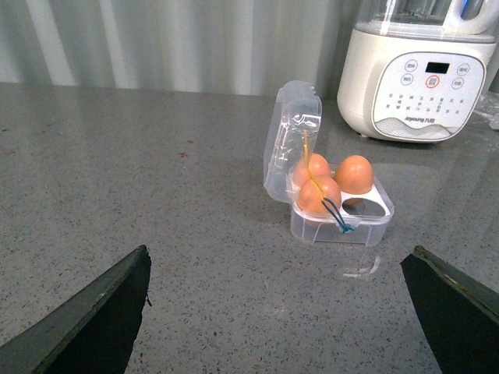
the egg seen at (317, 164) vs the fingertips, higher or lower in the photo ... higher
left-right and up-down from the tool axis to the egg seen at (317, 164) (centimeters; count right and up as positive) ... (6.3, -6.9)
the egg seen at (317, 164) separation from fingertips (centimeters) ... 23.9
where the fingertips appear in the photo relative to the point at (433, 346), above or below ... above
